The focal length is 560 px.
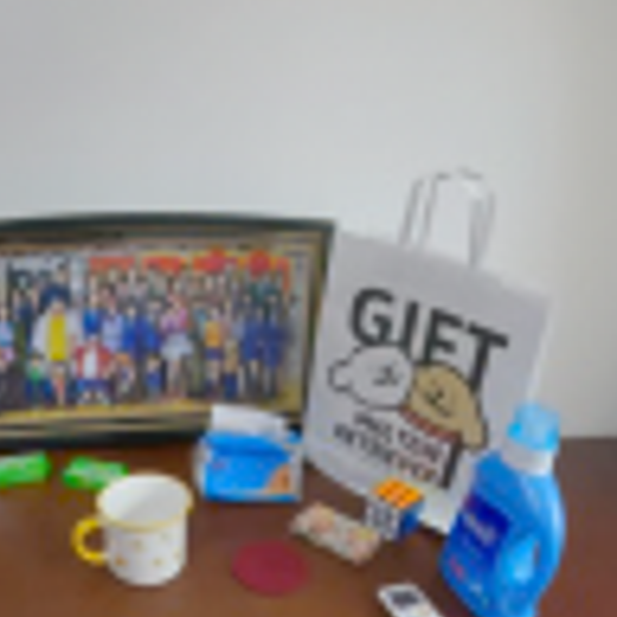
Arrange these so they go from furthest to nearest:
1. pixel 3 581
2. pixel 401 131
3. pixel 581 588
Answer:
pixel 401 131 > pixel 581 588 > pixel 3 581

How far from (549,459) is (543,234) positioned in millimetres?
711

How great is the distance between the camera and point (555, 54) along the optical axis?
3.281 feet

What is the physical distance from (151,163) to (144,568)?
579 mm

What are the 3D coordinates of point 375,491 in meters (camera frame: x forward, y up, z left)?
(0.676, -0.225, -0.088)

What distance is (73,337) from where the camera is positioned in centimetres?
75.7

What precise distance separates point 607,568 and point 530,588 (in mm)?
410

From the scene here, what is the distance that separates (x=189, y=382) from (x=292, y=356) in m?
0.17

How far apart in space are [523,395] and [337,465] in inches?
11.70

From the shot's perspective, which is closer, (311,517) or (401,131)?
(311,517)

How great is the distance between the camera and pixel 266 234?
84.1cm

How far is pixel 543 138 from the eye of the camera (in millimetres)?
1044

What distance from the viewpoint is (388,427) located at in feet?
2.36

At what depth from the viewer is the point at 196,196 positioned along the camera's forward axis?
850 millimetres

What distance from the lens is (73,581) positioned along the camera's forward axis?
0.51m

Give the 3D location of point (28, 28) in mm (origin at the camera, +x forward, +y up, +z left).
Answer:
(686, 453, 382)

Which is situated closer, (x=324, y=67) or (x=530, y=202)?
(x=324, y=67)

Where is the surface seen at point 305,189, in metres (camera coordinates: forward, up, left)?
(0.910, 0.197, 0.001)

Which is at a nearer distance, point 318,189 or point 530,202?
point 318,189

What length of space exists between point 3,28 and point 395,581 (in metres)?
0.93

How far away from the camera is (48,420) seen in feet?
2.47

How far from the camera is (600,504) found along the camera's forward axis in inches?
38.57

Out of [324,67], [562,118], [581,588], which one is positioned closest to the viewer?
[581,588]
